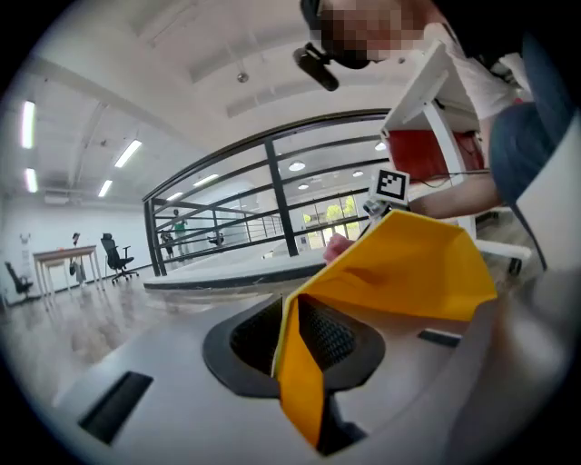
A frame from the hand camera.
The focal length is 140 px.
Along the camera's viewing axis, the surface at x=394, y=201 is 19 cm out.
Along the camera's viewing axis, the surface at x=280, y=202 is 87 cm out.
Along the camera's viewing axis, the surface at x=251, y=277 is 79 cm out.
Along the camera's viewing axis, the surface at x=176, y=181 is 101 cm out.
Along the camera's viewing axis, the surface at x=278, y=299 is 9 cm out.
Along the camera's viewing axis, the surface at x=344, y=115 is 76 cm out.
